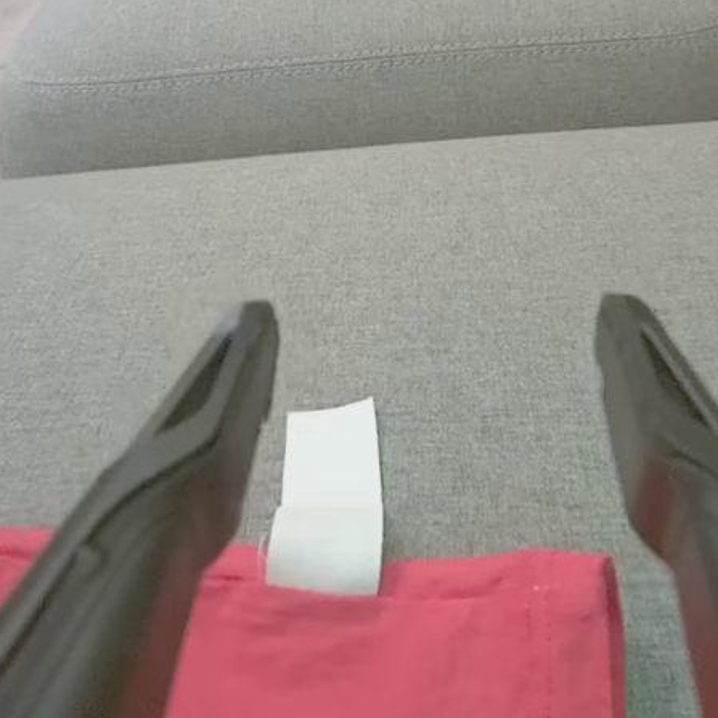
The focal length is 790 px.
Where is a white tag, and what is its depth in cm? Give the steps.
Pixel: (326, 493)
Endpoints: (281, 491), (382, 497)
Size in pixels = √((382 − 281)² + (497 − 491)²) = 101 px
Real size ≈ 2.6 cm
Distance from the camera = focal length × real size / size in pixels = 790 × 2.6 / 101 = 20.3 cm
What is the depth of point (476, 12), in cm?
50.8
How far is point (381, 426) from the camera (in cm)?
21.9
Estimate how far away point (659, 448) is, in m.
0.083
